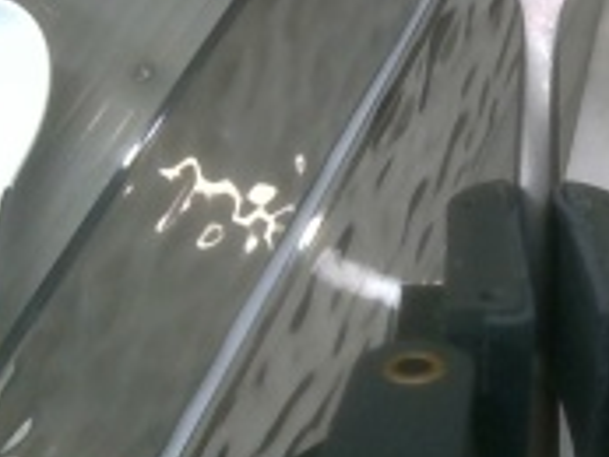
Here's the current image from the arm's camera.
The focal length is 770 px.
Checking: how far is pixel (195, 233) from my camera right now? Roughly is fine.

0.19 meters

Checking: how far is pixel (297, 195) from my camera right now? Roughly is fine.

0.23 meters

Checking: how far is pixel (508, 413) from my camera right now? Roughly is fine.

0.07 meters

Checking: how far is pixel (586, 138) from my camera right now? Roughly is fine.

0.21 meters

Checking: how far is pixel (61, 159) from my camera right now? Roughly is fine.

0.27 meters

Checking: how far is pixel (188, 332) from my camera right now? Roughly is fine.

0.21 meters

